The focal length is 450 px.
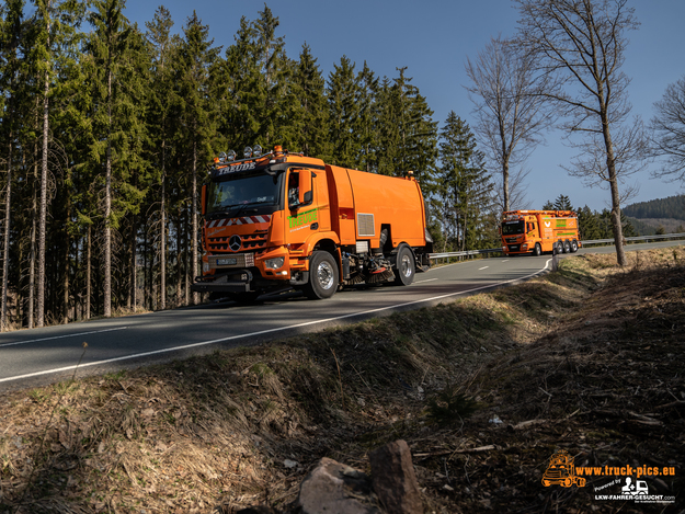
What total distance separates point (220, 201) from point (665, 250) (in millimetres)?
25319

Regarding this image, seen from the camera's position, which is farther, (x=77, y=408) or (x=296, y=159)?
(x=296, y=159)

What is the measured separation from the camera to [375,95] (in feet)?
156

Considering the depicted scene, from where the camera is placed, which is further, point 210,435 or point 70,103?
point 70,103

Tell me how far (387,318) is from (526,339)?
2.64m

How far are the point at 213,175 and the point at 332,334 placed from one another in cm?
695

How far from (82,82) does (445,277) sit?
1830cm

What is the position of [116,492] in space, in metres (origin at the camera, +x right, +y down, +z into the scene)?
(-1.41, 1.47, 2.79)

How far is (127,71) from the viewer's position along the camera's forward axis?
22.1 m

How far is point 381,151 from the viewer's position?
148ft

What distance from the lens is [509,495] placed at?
2.40m

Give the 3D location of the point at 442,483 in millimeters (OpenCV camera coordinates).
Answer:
(584, 1328, 2618)

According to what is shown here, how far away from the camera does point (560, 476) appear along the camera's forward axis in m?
2.39

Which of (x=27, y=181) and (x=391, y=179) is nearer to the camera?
(x=391, y=179)

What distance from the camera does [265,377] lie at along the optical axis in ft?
14.3

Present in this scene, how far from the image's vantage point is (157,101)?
26517 mm

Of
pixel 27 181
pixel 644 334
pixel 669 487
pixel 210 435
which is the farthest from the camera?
pixel 27 181

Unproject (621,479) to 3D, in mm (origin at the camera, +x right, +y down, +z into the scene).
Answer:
(1421, 1131, 2275)

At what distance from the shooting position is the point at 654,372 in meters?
3.39

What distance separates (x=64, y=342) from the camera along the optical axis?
261 inches

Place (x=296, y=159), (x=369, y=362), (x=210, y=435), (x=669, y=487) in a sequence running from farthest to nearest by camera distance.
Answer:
1. (x=296, y=159)
2. (x=369, y=362)
3. (x=210, y=435)
4. (x=669, y=487)

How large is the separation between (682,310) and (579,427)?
3.12 metres

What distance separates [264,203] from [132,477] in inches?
311
